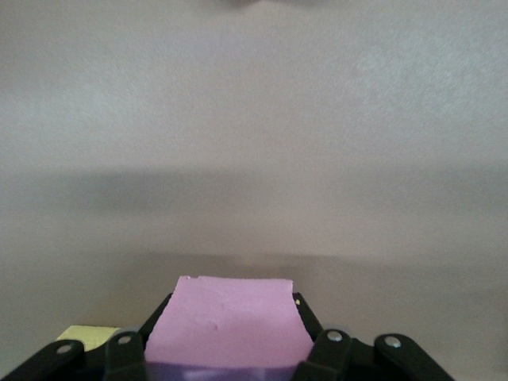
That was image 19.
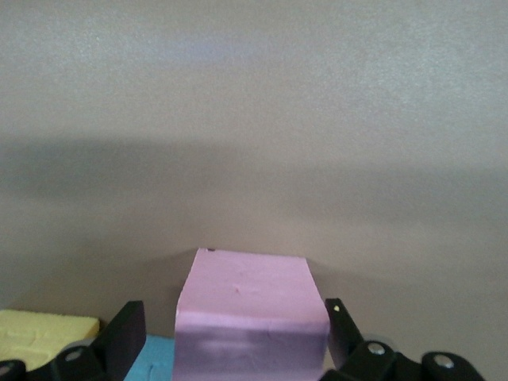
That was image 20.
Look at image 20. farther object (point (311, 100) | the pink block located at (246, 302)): Point (311, 100).
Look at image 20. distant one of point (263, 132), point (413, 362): Point (263, 132).
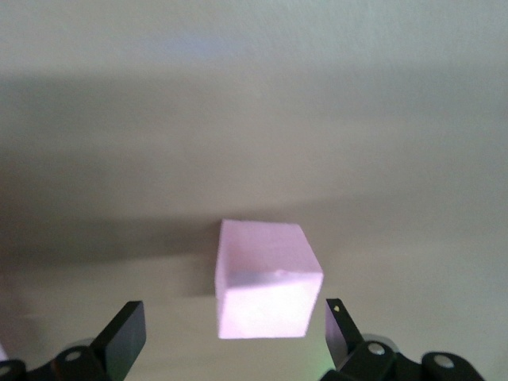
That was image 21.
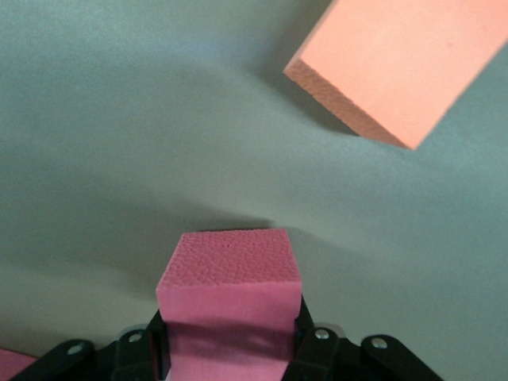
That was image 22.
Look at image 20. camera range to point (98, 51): 15.3 centimeters.
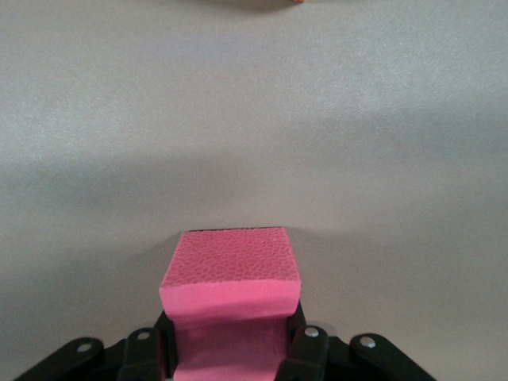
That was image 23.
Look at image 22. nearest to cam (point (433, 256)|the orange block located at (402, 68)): The orange block located at (402, 68).
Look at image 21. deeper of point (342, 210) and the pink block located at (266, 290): Point (342, 210).
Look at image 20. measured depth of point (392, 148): 16.3 centimeters.
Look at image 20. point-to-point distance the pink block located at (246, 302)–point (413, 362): 6.4 centimeters.
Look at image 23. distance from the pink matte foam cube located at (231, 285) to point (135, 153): 10.0 centimeters.
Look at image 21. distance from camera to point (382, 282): 29.1 centimeters.
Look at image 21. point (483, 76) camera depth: 21.6 centimeters.
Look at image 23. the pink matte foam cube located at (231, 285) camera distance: 12.1 centimeters.
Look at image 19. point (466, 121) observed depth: 19.3 centimeters.
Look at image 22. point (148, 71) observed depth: 17.1 centimeters.
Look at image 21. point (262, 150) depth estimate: 21.5 centimeters.
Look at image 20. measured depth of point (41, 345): 16.4 centimeters.
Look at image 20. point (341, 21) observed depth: 14.9 centimeters.
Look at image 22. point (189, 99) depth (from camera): 17.5 centimeters.
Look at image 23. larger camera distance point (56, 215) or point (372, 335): Point (56, 215).
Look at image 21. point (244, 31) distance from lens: 18.0 centimeters.
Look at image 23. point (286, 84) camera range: 17.0 centimeters.
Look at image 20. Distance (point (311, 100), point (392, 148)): 5.0 centimeters.
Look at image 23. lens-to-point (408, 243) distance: 18.9 centimeters.
